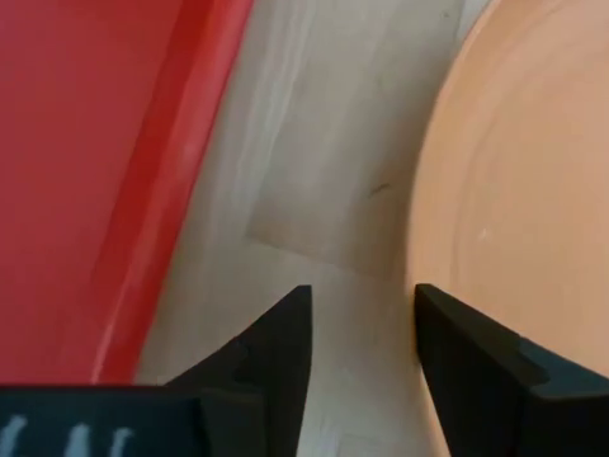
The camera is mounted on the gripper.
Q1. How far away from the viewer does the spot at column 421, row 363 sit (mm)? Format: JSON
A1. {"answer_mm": 97}

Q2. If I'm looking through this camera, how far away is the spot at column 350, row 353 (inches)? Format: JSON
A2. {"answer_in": 4.9}

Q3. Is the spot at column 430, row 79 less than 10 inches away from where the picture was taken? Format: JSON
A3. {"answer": true}

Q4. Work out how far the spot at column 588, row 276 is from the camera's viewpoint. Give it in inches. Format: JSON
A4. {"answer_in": 5.3}

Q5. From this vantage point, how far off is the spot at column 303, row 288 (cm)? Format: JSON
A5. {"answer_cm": 10.2}

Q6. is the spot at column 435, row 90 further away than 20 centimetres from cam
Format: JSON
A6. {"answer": false}

